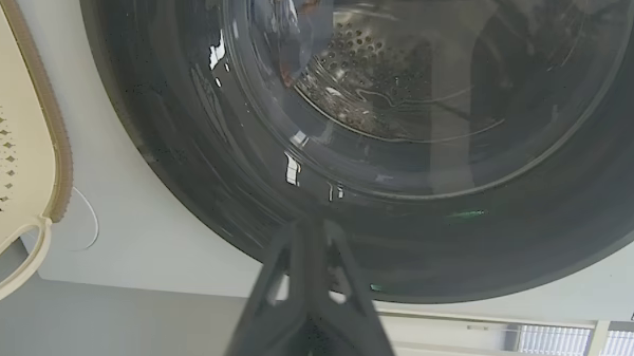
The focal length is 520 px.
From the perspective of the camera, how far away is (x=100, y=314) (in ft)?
2.528

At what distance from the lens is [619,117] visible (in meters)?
0.361

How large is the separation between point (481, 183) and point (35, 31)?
1.280 ft

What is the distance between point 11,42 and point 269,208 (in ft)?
0.840

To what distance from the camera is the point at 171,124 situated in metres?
0.405

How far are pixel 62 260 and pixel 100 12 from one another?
321 millimetres

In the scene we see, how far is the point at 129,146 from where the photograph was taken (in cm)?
46.9

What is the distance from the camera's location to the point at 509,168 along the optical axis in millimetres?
408

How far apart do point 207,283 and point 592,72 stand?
410 mm

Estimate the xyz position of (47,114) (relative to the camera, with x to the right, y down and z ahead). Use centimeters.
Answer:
(-24.0, -5.6, 45.3)

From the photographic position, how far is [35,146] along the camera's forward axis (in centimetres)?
46.1

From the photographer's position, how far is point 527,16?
0.373 metres

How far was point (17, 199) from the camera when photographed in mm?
455

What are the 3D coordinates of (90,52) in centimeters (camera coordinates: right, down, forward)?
(-19.0, -10.5, 42.4)

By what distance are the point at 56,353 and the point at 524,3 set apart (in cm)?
67.8

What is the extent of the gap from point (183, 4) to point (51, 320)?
0.495 meters

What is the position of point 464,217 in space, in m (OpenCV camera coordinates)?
(0.119, 0.032, 0.420)

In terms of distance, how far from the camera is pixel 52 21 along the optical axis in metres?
0.415
